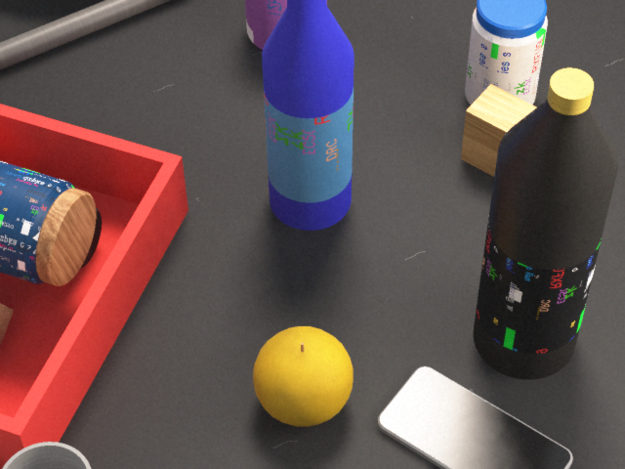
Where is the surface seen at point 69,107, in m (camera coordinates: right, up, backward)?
(-0.237, 0.123, -1.412)

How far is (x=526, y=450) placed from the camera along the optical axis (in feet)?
3.82

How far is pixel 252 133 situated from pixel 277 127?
17.1 cm

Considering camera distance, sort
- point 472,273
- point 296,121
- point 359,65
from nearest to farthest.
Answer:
point 296,121 → point 472,273 → point 359,65

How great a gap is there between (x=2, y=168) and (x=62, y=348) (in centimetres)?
15.9

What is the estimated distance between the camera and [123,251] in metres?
1.21

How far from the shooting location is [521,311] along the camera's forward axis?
3.743ft

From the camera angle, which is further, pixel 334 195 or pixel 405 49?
pixel 405 49

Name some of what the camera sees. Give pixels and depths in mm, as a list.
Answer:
- jar [506, 48]: 1317 mm

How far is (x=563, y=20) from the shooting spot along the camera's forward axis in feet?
4.86

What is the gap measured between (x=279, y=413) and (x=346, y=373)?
62 millimetres

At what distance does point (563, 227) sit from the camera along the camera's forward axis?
1052 mm

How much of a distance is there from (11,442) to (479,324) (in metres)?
0.39

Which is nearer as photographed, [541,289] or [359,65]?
[541,289]

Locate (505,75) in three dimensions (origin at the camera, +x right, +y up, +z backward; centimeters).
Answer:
(17.9, 14.8, -134.5)

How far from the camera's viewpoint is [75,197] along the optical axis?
1172mm

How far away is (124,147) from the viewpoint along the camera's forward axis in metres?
1.28

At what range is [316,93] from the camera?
3.854 ft
